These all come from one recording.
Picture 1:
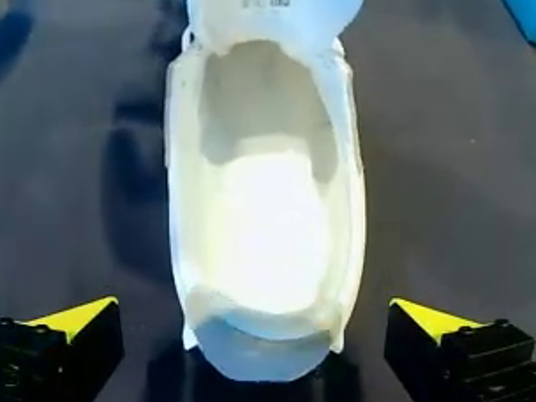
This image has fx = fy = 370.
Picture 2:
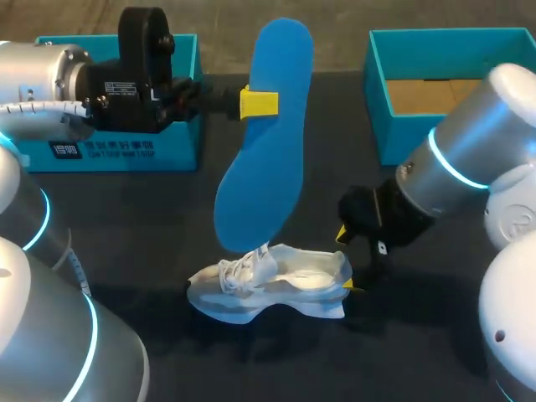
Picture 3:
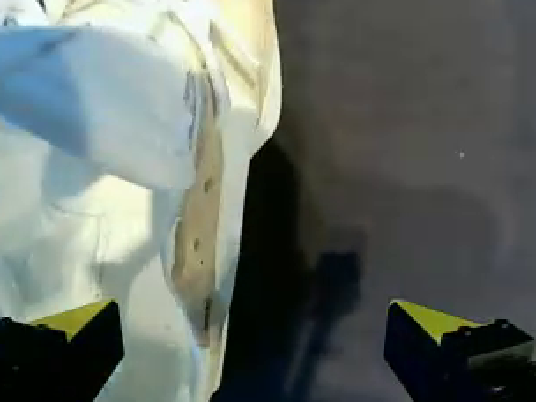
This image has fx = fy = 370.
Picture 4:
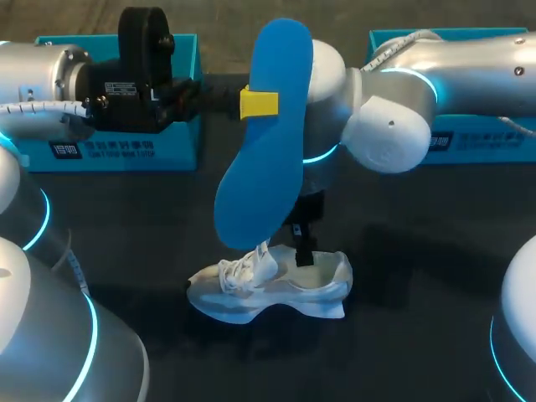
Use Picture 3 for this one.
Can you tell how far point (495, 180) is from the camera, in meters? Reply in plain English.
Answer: Point (495, 180) sits 0.203 m from the camera.
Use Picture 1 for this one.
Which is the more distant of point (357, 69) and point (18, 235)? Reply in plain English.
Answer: Given point (357, 69) and point (18, 235), the farther one from the lens is point (357, 69).
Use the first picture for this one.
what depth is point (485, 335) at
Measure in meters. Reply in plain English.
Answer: Measured from the camera, point (485, 335) is 0.076 m away.
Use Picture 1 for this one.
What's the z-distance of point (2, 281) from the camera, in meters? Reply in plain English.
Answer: Point (2, 281) appears at a camera distance of 0.218 m.
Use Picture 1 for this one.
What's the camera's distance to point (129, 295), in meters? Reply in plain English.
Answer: The image puts point (129, 295) at a depth of 0.222 m.
